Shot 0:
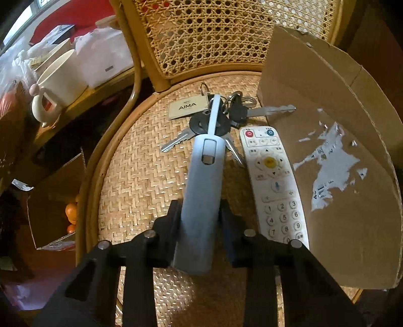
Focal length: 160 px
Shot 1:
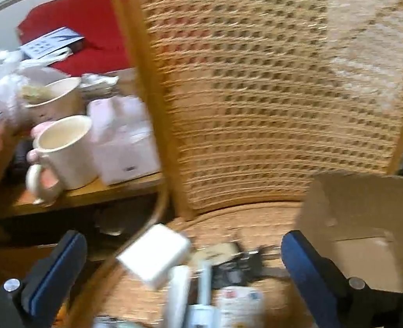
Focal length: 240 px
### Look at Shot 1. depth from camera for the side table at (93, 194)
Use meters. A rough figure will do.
~0.35 m.

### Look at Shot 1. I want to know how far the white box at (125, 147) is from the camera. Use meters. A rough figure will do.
~0.33 m.

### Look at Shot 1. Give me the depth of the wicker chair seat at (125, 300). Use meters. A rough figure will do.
~0.22 m.

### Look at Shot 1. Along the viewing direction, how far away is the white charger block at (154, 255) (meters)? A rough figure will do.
~0.24 m.

